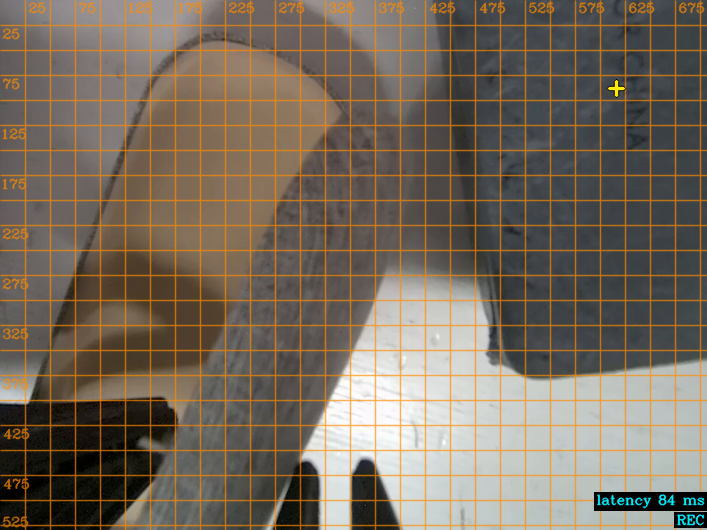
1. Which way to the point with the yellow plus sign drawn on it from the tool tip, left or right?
right
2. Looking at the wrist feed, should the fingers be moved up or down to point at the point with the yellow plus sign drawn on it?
up
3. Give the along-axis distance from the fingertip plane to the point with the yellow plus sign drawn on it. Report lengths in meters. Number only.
0.04
